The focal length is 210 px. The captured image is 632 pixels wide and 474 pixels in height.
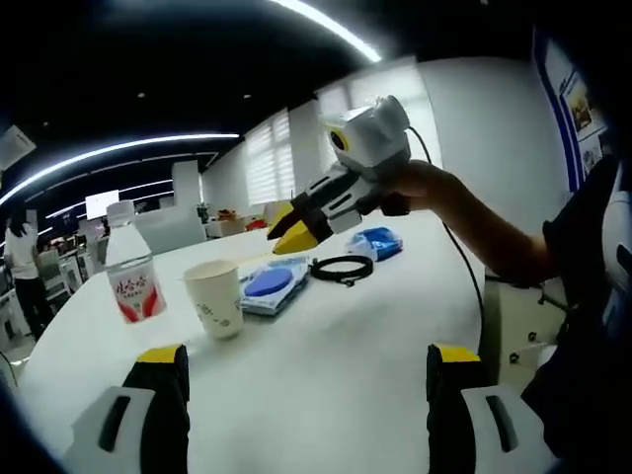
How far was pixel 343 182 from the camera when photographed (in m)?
0.231

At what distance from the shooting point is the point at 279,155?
3.549 m

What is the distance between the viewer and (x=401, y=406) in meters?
0.113

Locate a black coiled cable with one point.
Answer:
[342, 267]

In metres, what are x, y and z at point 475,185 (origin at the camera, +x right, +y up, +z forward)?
(1.703, 0.691, 1.604)

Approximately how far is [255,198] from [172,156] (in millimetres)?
2747

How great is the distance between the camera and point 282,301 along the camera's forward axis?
0.953 ft

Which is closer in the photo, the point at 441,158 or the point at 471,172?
the point at 471,172

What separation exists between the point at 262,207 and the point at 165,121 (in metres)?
2.771

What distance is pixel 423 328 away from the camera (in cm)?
20.1

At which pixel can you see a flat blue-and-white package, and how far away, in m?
(267, 284), 0.337 m

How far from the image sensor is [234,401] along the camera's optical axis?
13.2 cm

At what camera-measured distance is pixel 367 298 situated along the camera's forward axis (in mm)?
290

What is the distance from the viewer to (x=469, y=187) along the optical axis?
1.661 meters

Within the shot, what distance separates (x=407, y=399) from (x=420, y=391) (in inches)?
0.53

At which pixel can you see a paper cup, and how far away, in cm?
(217,298), 20.3 cm

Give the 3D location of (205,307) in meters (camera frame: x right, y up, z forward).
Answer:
(-0.115, -0.061, 0.200)

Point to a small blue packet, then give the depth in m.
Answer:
[379,241], 0.491 m

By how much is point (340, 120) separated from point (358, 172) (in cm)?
5.9

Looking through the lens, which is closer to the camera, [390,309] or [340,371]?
[340,371]

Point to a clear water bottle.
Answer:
(127, 278)

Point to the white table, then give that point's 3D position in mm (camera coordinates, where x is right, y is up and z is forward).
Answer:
[325, 346], at (14, -98, 202)

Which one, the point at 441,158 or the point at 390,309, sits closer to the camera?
the point at 390,309
